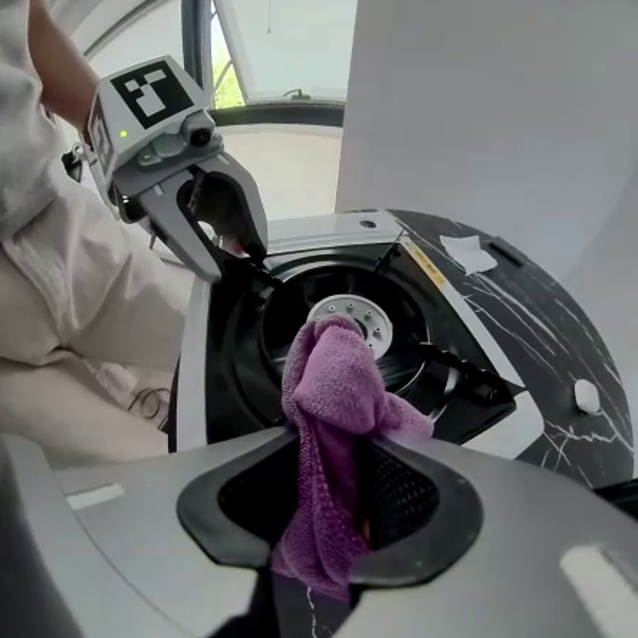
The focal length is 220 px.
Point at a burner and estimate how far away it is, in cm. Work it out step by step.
Position in the image: (375, 325)
Endpoints: (323, 300), (390, 340)
Apparent size = sqrt((390 - 323)^2 + (340 - 300)^2) = 78 px
True size ≈ 6.4 cm
Depth = focal length * true size / apparent size = 220 * 6.4 / 78 = 18.1 cm
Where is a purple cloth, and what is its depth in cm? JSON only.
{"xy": [336, 398], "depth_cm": 9.4}
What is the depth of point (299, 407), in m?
0.099
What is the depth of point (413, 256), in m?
0.239
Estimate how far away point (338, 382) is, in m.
0.097
